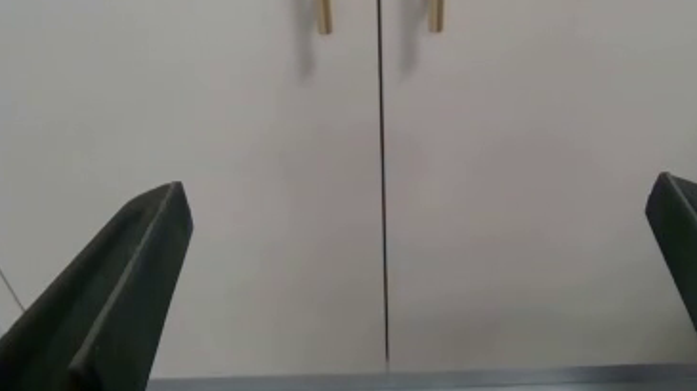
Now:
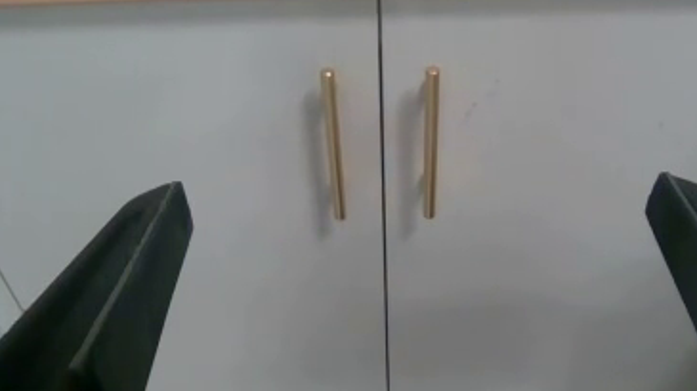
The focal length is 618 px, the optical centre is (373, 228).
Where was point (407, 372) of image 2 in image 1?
[409, 269]
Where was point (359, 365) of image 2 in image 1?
[353, 257]
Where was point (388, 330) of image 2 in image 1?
[386, 209]
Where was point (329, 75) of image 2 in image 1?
out of view
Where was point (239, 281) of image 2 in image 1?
[206, 134]
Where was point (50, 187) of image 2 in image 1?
out of view
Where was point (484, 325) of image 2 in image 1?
[500, 203]
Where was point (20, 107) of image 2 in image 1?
out of view
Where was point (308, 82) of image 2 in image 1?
out of view
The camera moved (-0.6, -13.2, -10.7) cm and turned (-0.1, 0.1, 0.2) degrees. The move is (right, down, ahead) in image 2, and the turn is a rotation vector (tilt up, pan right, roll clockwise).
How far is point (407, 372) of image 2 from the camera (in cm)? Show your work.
Match in image 1: (409, 269)
Lens distortion: small
Corrected for the turn = (409, 269) rotated by (0.1, -0.1, -0.2) degrees = (408, 268)
Disparity in y = 268 - 372 = -104 px
Pixels from centre = 268 - 228 = 40 px
Depth = (focal length * move down - pixels from centre * move ahead) / disparity = (618 * (-13.2) - 40 * (-10.7)) / (-104) = (-8157.6 - (-428)) / (-104) = -7729.6 / (-104) = 74.3 cm
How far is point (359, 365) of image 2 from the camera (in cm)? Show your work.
Match in image 1: (353, 257)
Lens distortion: small
Corrected for the turn = (353, 257) rotated by (0.1, -0.1, -0.2) degrees = (352, 256)
Disparity in y = 256 - 365 = -109 px
Pixels from centre = 256 - 228 = 28 px
Depth = (focal length * move down - pixels from centre * move ahead) / disparity = (618 * (-13.2) - 28 * (-10.7)) / (-109) = (-8157.6 - (-299.6)) / (-109) = -7858 / (-109) = 72.1 cm
